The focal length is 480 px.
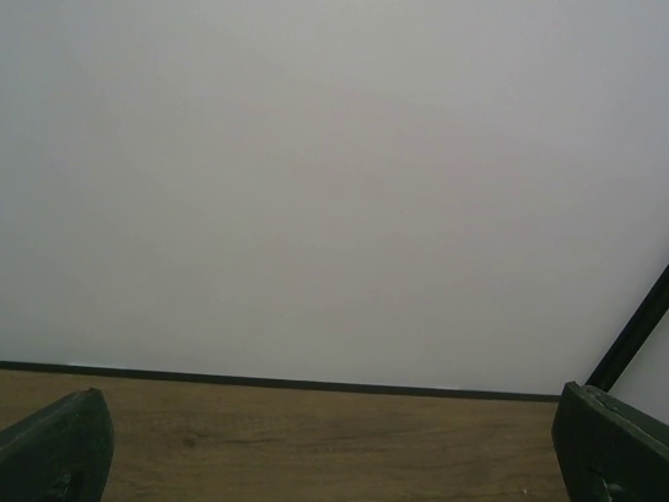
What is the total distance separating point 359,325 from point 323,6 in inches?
16.20

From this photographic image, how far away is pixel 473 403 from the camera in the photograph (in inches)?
30.22

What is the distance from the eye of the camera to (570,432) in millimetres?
91

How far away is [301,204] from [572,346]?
60.6cm

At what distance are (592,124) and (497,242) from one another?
0.20 metres

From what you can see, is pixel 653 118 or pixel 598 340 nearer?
pixel 653 118

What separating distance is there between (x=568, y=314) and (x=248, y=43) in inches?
26.75

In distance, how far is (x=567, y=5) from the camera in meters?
0.55

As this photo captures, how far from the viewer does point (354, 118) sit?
533mm

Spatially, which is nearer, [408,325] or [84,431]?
[84,431]

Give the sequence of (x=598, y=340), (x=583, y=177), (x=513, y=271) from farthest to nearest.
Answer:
1. (x=598, y=340)
2. (x=513, y=271)
3. (x=583, y=177)

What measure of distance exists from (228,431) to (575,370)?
67.9 centimetres

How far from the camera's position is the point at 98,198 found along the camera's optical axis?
0.49 metres

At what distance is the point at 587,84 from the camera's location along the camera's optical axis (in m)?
0.61

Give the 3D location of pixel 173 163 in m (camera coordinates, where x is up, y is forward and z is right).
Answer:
(0.091, 0.496, -0.167)

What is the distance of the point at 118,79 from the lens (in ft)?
1.45

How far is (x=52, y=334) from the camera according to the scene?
0.54 meters

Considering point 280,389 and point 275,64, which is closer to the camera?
point 275,64

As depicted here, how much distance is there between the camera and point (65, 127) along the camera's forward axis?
44.8cm

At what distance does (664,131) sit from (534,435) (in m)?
0.49

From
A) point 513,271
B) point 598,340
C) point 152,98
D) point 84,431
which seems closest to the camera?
point 84,431

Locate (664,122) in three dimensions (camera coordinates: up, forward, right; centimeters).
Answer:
(18.4, 68.1, 47.2)

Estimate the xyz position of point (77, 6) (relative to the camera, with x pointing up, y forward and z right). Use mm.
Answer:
(211, 406, -222)
